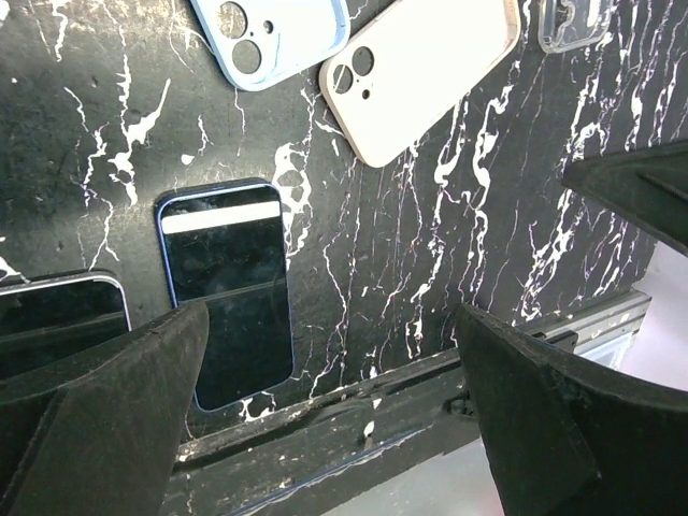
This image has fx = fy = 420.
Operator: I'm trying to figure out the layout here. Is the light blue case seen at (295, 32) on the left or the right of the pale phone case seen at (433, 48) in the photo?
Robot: left
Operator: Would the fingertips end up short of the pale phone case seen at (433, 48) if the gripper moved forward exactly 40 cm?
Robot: no
